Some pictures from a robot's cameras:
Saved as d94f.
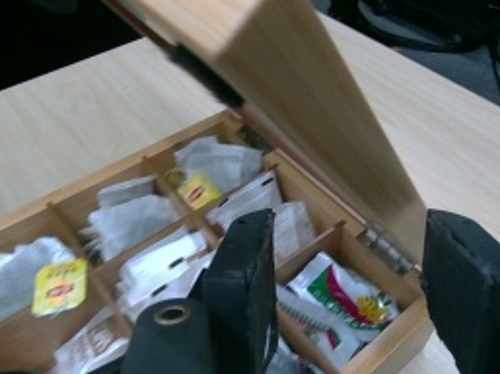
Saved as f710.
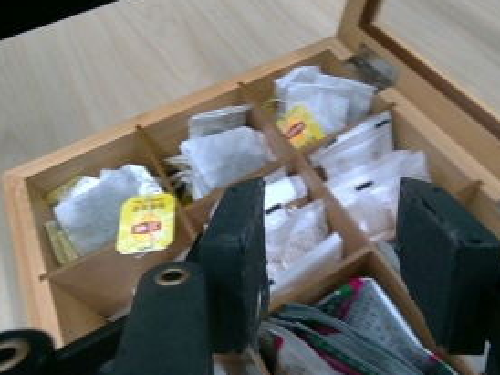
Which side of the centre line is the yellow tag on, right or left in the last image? left
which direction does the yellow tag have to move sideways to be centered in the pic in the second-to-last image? right
